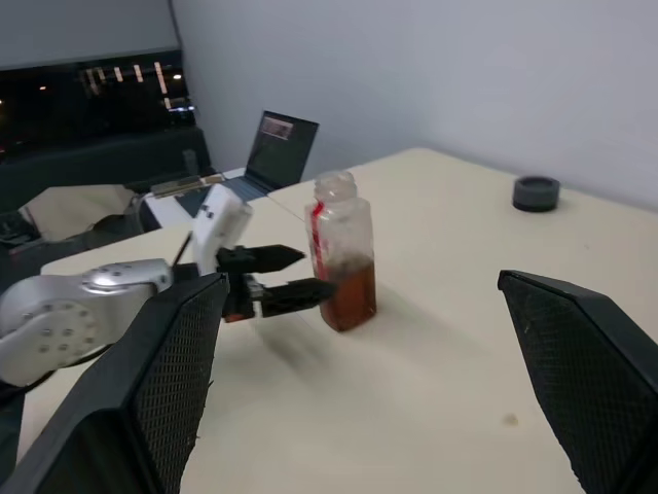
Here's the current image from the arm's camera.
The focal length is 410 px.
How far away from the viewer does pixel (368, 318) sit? 42.0 centimeters
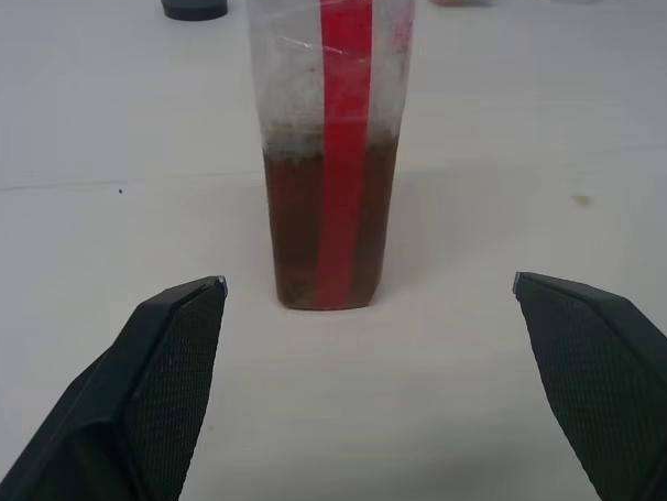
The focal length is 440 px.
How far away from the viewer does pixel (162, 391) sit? 6.7 centimeters
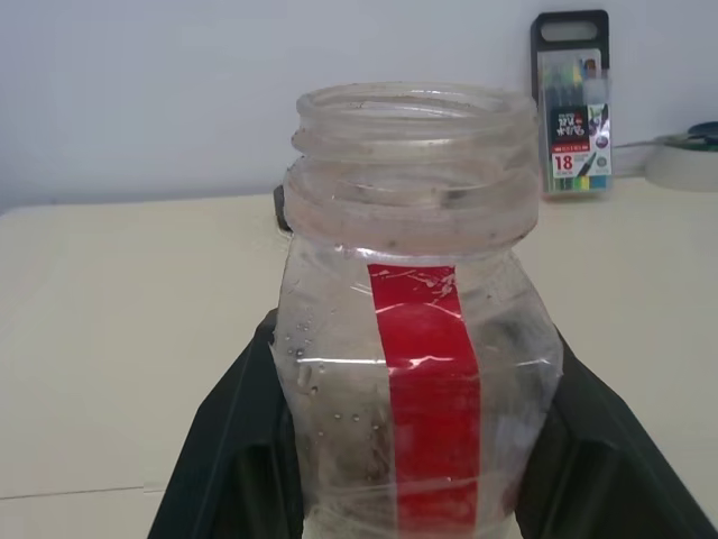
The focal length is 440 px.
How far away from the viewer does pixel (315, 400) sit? 6.2 centimeters
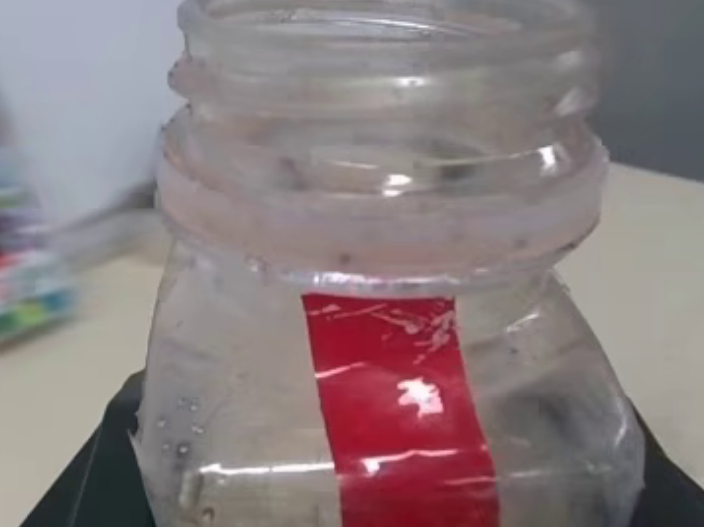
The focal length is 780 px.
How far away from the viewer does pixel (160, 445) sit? 6.4 centimeters
